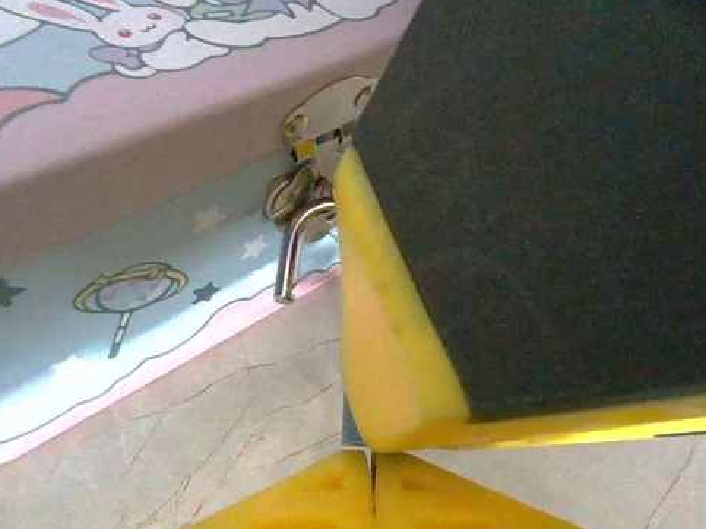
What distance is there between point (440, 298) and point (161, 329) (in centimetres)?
8.8

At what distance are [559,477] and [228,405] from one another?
8.0 centimetres

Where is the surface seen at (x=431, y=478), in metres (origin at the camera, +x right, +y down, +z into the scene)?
(0.011, 0.030, 0.080)

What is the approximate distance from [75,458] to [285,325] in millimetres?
56

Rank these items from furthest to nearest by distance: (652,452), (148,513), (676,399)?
(652,452)
(148,513)
(676,399)

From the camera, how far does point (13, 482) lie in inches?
4.67

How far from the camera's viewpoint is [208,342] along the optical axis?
13.9cm

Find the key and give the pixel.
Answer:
[350,431]

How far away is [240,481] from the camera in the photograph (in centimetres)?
12.5

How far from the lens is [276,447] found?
0.130 metres

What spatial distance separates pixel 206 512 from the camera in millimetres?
120

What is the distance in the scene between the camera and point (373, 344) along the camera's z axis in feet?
0.201

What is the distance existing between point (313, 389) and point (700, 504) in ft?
0.324

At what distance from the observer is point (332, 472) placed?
0.273 ft

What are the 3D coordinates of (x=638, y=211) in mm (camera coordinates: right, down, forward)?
(19, -4, 37)

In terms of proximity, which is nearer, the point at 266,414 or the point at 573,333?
the point at 573,333

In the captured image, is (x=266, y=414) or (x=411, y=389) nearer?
(x=411, y=389)

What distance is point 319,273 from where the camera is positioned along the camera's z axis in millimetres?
151
